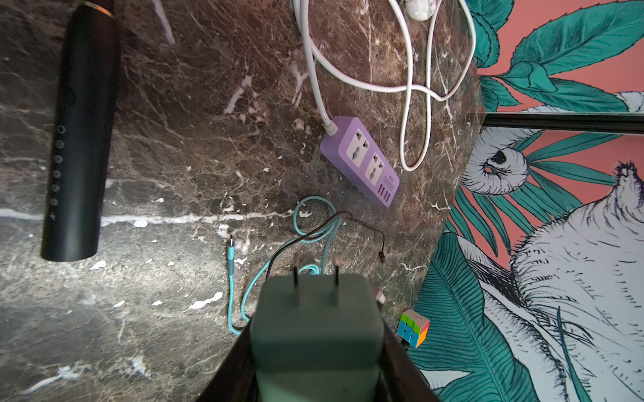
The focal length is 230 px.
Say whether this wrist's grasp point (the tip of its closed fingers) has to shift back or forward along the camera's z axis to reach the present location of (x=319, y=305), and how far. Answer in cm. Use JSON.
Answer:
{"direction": "back", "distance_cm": 2.4}

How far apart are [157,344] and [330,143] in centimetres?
24.9

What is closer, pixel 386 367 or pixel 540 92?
pixel 386 367

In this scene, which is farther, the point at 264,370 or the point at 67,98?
the point at 67,98

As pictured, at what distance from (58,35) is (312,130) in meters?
0.196

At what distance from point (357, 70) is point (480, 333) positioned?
72.0cm

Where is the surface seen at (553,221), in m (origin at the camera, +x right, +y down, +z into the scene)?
(0.623, 0.066, 0.591)

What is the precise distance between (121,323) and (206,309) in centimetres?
6.6

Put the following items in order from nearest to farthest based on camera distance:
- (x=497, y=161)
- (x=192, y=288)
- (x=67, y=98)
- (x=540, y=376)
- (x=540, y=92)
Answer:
(x=67, y=98), (x=192, y=288), (x=540, y=376), (x=540, y=92), (x=497, y=161)

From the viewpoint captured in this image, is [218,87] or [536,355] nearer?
[218,87]

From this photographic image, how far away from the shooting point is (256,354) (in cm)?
6.7

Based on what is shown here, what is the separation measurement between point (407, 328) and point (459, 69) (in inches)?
23.46

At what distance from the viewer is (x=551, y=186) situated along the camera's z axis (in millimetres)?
613

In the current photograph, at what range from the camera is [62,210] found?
0.127 meters

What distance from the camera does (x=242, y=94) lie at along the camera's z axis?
19.9cm

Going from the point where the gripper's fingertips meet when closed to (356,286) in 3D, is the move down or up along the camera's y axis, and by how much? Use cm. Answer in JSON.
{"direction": "up", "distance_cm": 2.1}

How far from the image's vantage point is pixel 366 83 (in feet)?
0.967

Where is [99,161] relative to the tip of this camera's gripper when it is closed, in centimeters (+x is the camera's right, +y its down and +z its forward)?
(-12.9, -6.9, 3.9)

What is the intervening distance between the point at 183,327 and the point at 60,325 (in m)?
0.084

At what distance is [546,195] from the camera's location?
0.615 metres

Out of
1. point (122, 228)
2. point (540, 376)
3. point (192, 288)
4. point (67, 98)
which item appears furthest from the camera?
point (540, 376)

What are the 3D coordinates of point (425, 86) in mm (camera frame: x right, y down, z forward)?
(197, -184, 406)

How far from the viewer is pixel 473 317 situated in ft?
2.083

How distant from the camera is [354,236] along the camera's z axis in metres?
0.371

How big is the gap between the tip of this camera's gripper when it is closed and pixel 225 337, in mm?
206

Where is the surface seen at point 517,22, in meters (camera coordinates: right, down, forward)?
(0.419, -0.336, 0.467)

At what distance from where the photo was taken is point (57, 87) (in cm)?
12.9
